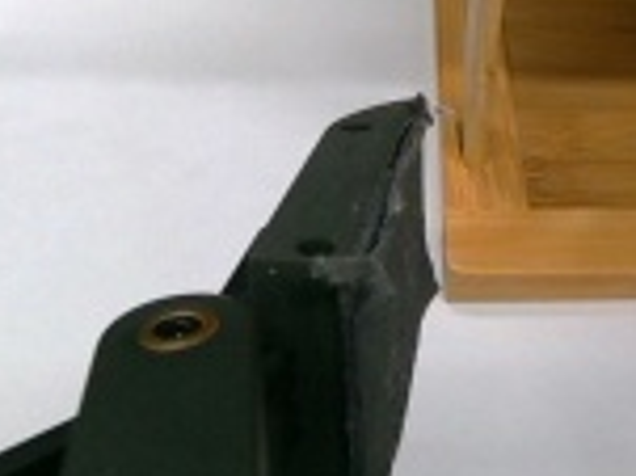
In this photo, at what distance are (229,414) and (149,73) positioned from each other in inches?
8.61

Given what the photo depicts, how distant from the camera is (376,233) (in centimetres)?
8.2

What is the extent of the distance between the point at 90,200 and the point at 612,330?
0.128 meters

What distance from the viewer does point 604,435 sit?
181 mm

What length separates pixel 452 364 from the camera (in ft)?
0.646

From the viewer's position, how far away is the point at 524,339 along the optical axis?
0.200 meters

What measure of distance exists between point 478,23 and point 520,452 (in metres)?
0.092

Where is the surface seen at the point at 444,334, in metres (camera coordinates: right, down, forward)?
(0.028, 0.021, 0.202)

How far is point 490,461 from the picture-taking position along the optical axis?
18.0 cm

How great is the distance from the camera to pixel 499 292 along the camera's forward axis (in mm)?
206

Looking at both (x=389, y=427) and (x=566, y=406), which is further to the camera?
(x=566, y=406)

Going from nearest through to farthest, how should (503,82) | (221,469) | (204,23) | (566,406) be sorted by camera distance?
(221,469) < (566,406) < (503,82) < (204,23)

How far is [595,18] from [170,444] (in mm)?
247

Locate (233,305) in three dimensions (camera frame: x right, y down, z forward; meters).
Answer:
(-0.006, 0.005, 0.078)

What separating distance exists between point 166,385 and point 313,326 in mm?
13

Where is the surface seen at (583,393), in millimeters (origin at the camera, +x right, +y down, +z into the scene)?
(55, 33, 189)

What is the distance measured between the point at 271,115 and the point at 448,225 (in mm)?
69

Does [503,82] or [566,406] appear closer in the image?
[566,406]

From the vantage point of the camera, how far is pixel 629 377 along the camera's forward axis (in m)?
0.190

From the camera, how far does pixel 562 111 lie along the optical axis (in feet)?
0.801

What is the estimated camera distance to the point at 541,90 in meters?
0.250

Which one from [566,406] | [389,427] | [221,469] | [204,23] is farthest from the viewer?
[204,23]

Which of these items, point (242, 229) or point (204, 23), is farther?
point (204, 23)
